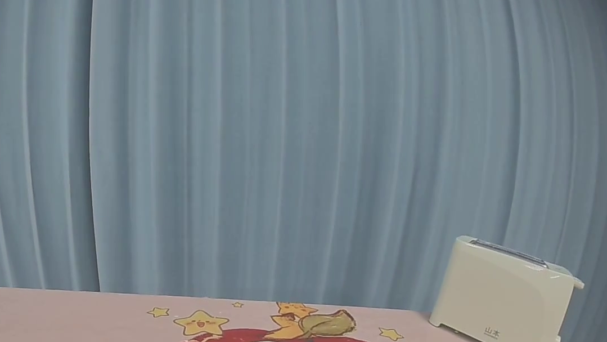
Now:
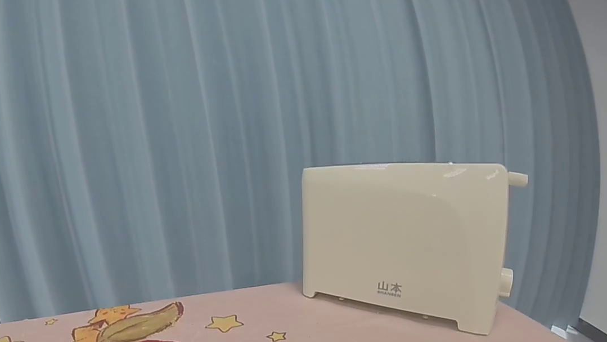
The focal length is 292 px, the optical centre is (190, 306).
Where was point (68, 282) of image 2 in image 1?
[174, 262]
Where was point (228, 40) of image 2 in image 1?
[367, 79]
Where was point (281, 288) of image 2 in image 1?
[415, 315]
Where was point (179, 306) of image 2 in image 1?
[347, 314]
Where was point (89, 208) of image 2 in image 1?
[214, 199]
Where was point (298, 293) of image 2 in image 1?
[427, 321]
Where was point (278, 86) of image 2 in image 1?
[400, 131]
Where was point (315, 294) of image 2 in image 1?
[440, 325]
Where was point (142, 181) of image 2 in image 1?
[269, 187]
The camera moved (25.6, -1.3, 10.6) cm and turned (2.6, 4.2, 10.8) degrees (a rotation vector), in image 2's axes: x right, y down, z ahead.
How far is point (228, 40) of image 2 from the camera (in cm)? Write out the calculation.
Match in image 1: (367, 79)
Lens distortion: too large to triangulate
Depth by eye ≈ 64.4 cm
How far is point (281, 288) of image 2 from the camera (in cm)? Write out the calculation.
Match in image 1: (415, 315)
Lens distortion: too large to triangulate
Depth by eye ≈ 39.5 cm
